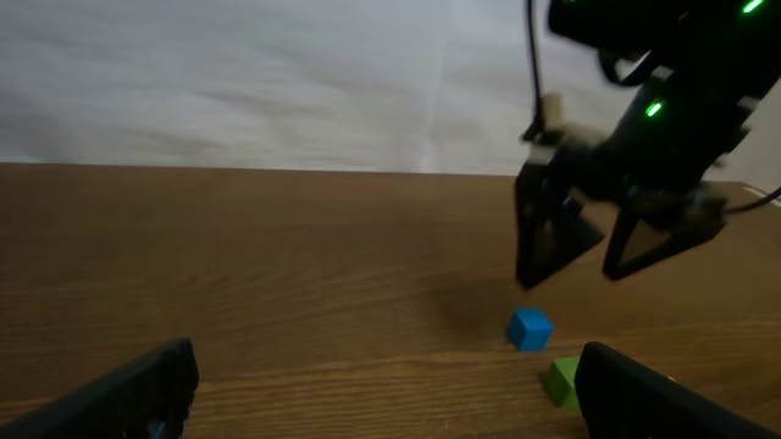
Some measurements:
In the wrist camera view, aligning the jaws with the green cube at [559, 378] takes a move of 12.9 cm to the right and 17.3 cm down.
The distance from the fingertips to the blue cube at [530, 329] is 28.6 cm.
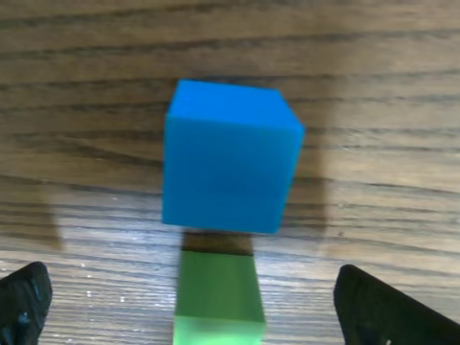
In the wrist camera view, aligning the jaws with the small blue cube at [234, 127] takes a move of 0.8 cm to the right and 5.4 cm up.
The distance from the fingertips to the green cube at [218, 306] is 1.4 cm.
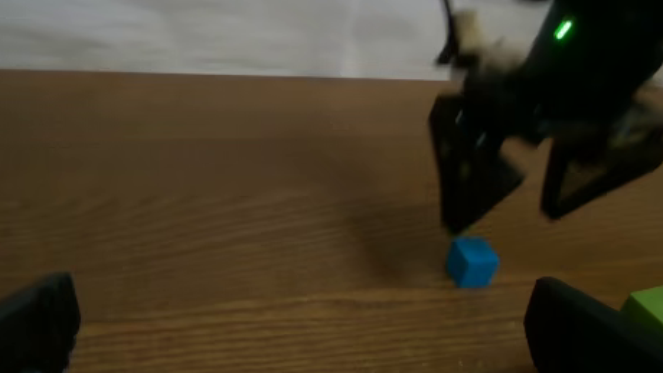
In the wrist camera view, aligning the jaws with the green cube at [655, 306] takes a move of 21.7 cm to the right and 15.4 cm down.
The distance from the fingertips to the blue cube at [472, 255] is 28.9 cm.
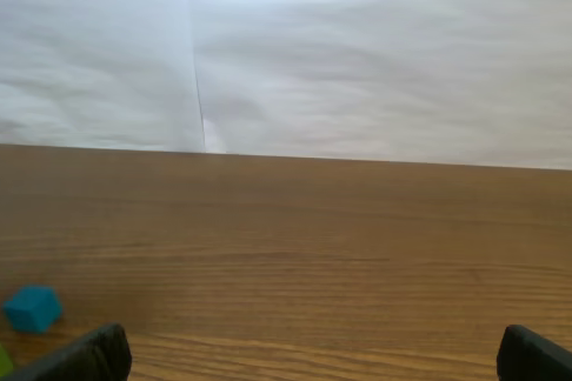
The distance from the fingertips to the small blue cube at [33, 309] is 30.9 cm.
